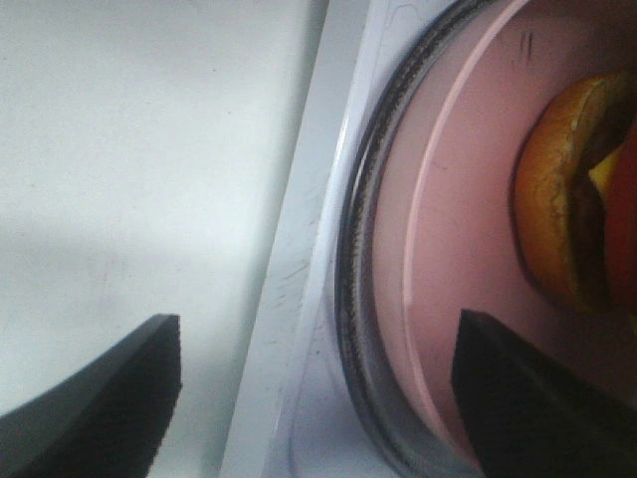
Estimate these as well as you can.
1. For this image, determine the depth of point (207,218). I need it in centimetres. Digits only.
19.9
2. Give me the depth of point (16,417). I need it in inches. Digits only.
2.9
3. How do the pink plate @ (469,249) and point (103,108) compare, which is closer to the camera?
point (103,108)
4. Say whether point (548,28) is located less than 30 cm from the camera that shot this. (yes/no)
yes
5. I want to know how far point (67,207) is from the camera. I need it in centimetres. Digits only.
17.1
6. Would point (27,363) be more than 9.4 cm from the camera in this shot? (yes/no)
yes
